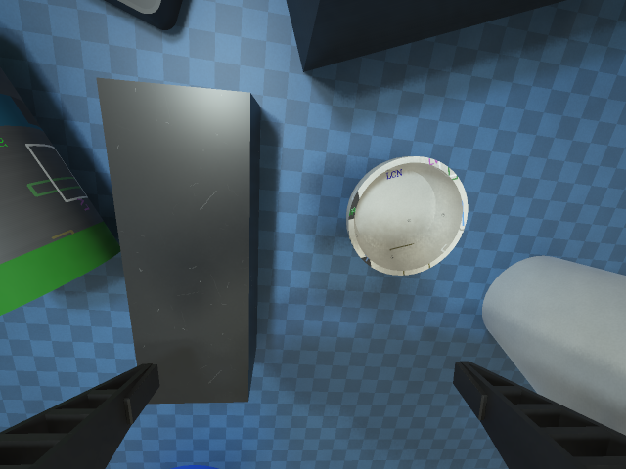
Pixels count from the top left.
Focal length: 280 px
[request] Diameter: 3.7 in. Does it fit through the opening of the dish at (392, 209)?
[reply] No
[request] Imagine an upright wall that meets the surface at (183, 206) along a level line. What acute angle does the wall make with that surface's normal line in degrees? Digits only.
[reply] 0
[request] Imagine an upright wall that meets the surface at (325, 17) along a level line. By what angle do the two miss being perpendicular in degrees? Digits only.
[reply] 90
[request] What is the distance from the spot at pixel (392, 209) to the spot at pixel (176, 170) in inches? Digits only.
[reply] 4.1
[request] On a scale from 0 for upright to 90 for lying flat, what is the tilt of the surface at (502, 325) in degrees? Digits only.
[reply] 8
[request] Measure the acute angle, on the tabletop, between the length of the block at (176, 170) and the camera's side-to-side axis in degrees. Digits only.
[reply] 86
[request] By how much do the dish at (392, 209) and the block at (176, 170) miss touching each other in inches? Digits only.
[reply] 1.7
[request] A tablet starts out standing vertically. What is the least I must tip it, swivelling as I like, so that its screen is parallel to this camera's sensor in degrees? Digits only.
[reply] 71
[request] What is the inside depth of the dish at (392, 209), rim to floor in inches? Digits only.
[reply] 0.7
